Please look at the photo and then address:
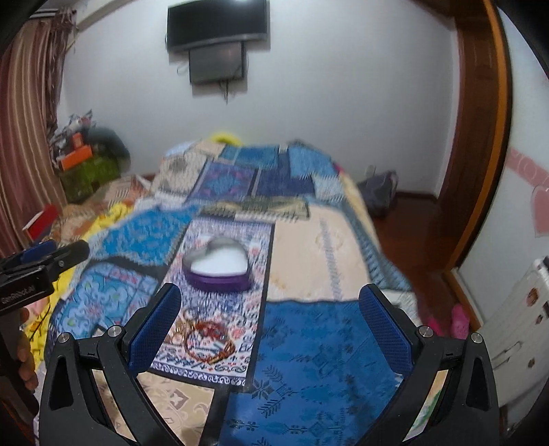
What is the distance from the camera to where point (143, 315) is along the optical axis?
76 millimetres

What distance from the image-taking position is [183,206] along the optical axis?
0.593m

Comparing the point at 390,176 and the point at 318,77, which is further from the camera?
the point at 390,176

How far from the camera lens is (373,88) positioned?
1.229m

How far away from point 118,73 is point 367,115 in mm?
2121

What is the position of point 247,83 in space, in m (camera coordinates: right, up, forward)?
(-0.141, 1.031, 1.276)

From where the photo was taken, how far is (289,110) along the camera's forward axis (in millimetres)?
1394

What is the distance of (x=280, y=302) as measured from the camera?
27.3 centimetres

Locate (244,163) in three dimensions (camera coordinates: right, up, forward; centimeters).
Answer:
(-9.5, 26.3, 85.8)

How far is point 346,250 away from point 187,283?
27.8 centimetres

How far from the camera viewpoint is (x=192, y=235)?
392 mm

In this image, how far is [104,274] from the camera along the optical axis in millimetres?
282

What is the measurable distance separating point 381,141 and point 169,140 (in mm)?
1751

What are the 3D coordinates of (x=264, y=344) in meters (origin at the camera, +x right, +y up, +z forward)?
(-0.004, -0.127, 0.203)

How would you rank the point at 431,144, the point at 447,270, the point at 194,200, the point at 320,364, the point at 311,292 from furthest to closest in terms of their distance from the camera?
the point at 431,144, the point at 447,270, the point at 194,200, the point at 311,292, the point at 320,364

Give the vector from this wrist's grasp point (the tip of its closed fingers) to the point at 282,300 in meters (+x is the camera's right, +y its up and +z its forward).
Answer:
(0.019, -0.064, 0.149)

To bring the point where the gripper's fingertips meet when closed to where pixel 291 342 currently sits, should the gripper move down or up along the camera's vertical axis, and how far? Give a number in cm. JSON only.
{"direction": "down", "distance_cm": 8.8}

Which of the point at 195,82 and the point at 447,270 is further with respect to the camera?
the point at 195,82

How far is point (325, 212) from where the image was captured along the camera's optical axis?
0.492 m

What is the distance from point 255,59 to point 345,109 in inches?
30.21

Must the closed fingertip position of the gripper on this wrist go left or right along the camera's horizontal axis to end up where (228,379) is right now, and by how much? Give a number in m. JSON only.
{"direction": "left", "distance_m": 0.038}

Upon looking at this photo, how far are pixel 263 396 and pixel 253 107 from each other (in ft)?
5.293

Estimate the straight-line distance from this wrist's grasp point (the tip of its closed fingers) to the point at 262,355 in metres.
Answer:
0.112

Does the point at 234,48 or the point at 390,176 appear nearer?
the point at 234,48

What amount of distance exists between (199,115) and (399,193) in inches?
75.20

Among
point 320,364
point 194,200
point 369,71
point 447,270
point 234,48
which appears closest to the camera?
point 320,364

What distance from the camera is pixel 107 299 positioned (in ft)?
0.828
